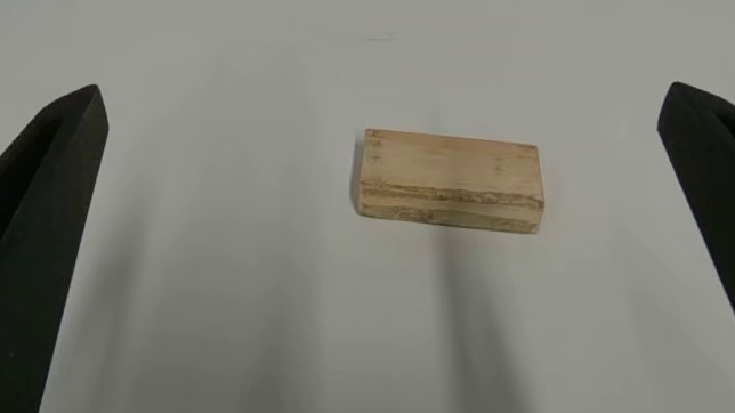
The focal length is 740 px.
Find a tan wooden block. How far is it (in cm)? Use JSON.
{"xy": [445, 180], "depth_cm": 24.1}
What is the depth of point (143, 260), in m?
0.231
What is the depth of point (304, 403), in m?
0.197
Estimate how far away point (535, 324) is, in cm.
21.9
